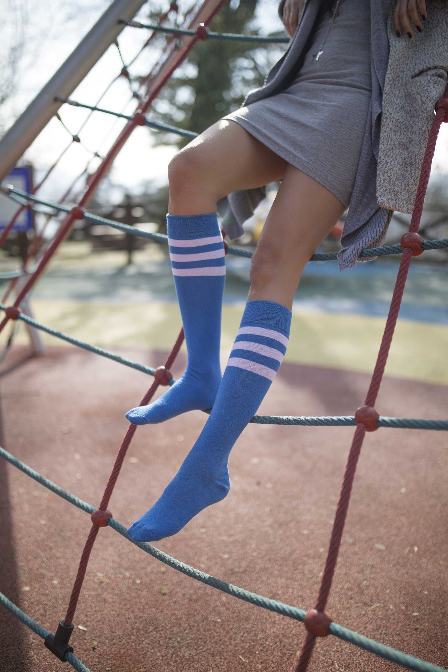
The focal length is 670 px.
how far between pixel 50,93 and the blue knee high sock at pixel 222,422
Give it in meters.
Answer:
1.05 m
Quick one: depth of the black rope clamp? Give it in meters.
Answer:
1.40 m
In this photo, does pixel 50,93 lie less than 1 m from the point the shot was taken from? Reply YES or NO.
Answer:
NO
